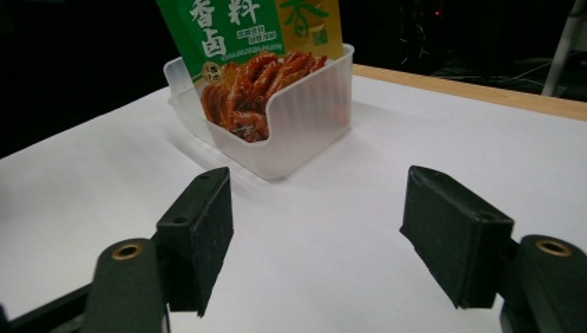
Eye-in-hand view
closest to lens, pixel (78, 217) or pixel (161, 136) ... pixel (78, 217)
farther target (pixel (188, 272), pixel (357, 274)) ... pixel (357, 274)
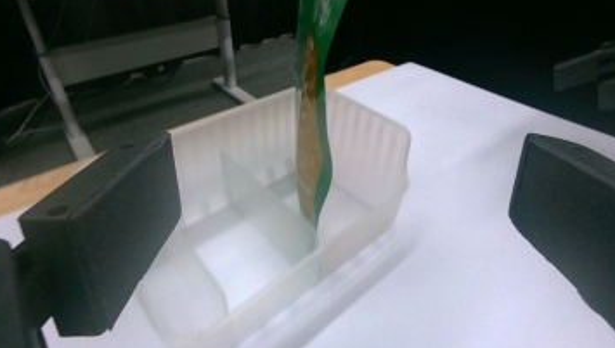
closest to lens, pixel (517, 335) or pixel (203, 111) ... pixel (517, 335)
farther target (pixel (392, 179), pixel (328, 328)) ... pixel (392, 179)
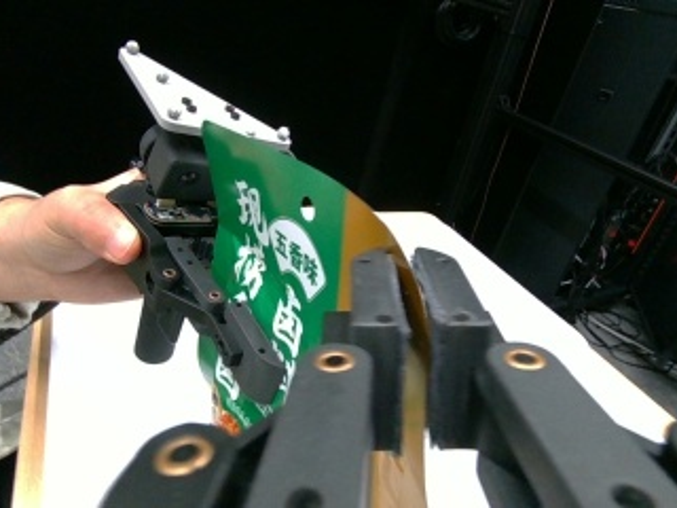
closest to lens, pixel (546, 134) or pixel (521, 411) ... pixel (521, 411)
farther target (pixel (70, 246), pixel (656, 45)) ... pixel (656, 45)
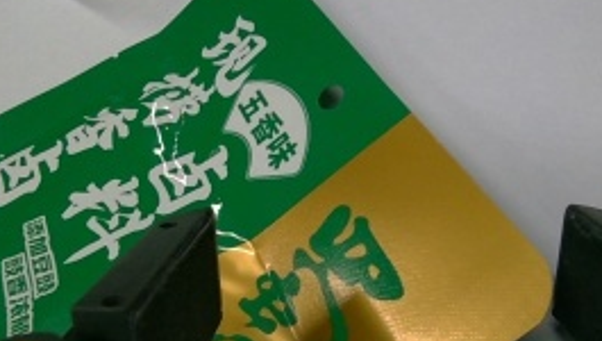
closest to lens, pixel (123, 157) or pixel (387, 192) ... pixel (387, 192)
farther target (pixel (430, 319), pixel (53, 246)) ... pixel (53, 246)
